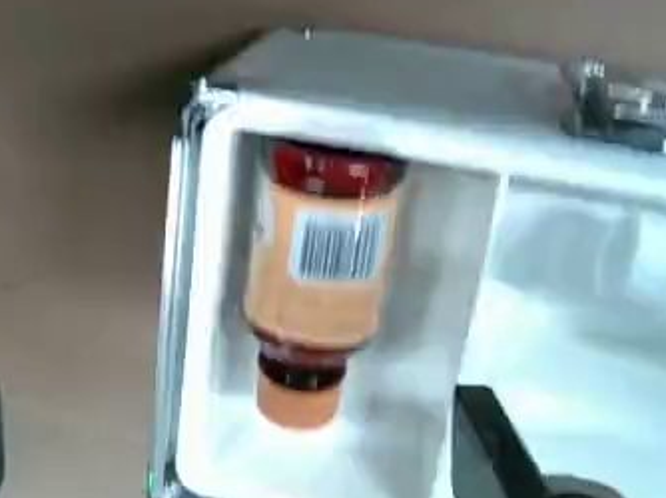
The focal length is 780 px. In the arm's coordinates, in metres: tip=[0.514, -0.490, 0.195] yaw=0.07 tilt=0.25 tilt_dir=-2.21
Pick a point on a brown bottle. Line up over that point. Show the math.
Brown bottle: pixel (310, 311)
Spot straight below the gripper: (290, 240)
Offset right in the image ≈ 0.006 m
Offset up in the image ≈ -0.024 m
Image right, in the arm's axes = (cos(yaw), sin(yaw)) = (cos(0.07), sin(0.07)) = (0.998, 0.070)
Image up, in the arm's axes = (-sin(yaw), cos(yaw)) = (-0.070, 0.998)
Move = offset right × image right + offset up × image up = 0.006 × (0.998, 0.070) + (-0.024) × (-0.070, 0.998) = (0.008, -0.024) m
Goal = tip + move = (0.514, -0.490) + (0.008, -0.024) = (0.522, -0.514) m
Distance to move = √(0.008² + (-0.024)²) = 0.025 m
Lined up before the move (within 0.02 m)? 0.025 ≥ 0.02, so no
